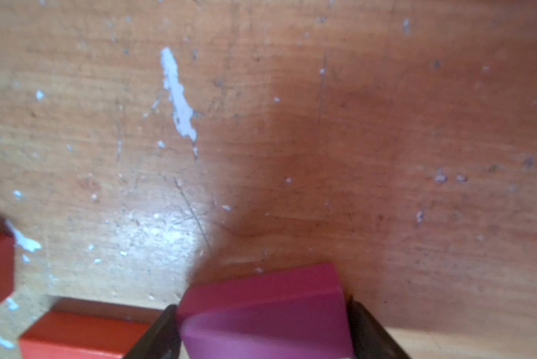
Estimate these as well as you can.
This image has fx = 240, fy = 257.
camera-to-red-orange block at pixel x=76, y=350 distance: 0.09 m.
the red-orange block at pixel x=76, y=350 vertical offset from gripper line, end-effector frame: 0.01 m down.
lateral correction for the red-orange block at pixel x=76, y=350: 0.07 m left.
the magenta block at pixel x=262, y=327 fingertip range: 0.01 m.
